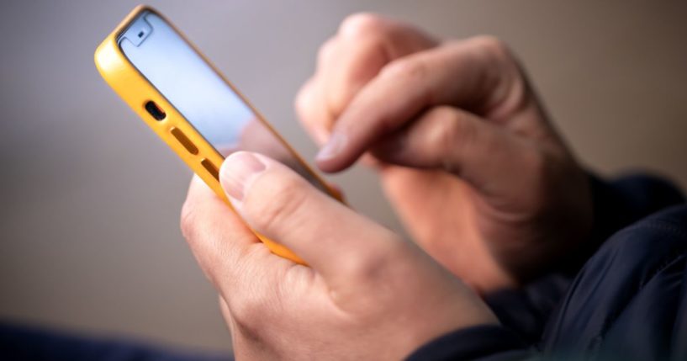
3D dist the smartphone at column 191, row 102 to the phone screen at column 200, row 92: 17 millimeters.
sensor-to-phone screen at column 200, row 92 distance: 419 millimeters.
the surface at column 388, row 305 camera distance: 344 millimeters.
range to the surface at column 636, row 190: 545 millimeters.
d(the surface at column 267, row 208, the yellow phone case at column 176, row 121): 58 millimeters.
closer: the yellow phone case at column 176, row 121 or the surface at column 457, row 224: The yellow phone case at column 176, row 121.
